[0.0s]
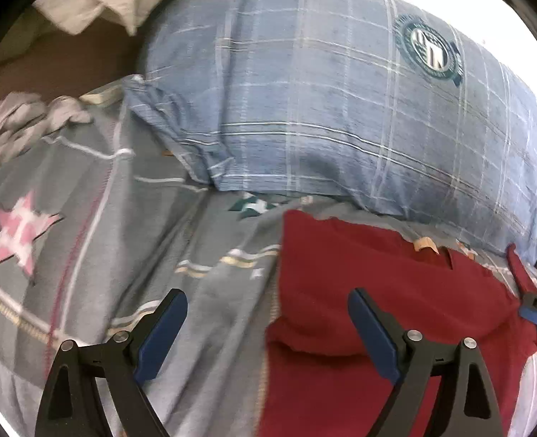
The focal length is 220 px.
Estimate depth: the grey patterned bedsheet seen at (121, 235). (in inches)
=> Somewhere near 9.3 inches.
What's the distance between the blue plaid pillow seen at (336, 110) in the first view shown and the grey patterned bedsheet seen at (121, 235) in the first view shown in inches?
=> I'd say 16.3 inches.
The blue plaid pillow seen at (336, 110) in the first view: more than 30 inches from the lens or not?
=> no
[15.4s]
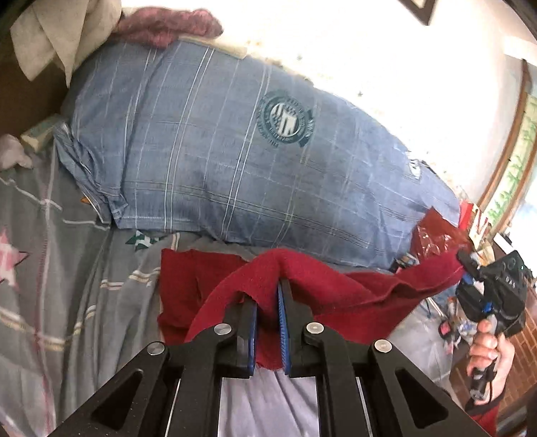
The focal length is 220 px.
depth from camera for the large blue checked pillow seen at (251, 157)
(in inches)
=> 23.5 inches or so.
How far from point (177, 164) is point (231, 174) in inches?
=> Best guess: 5.7 inches.
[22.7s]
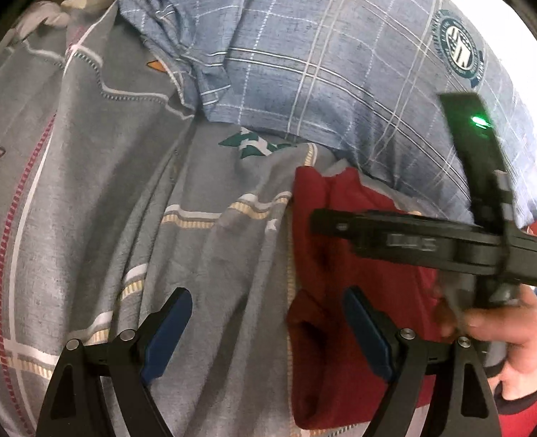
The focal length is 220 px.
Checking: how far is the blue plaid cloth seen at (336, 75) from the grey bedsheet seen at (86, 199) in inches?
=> roughly 13.7 inches
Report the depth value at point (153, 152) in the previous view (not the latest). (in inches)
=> It's about 19.5 inches away.
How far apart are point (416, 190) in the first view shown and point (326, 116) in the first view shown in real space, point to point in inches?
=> About 9.7 inches apart.
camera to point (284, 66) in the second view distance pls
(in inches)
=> Looks like 26.6 inches.
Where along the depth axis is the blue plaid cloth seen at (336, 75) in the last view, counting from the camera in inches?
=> Around 10.8 inches.
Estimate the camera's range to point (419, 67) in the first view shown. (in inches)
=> It's 12.0 inches away.
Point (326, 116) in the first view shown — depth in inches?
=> Its depth is about 15.1 inches.
